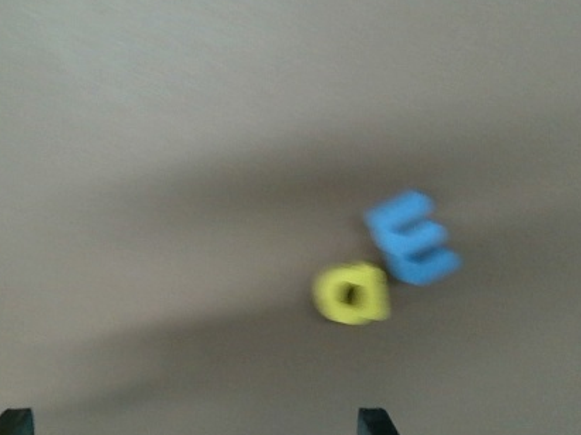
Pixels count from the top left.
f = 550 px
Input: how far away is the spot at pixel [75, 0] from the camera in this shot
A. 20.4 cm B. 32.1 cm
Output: A. 20.4 cm
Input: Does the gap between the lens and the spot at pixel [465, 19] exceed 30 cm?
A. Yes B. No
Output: B. No
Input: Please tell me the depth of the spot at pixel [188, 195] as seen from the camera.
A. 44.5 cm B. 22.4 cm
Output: B. 22.4 cm
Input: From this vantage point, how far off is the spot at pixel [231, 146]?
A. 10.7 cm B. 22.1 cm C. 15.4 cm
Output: B. 22.1 cm
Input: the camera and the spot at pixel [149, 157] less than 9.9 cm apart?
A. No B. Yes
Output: A. No
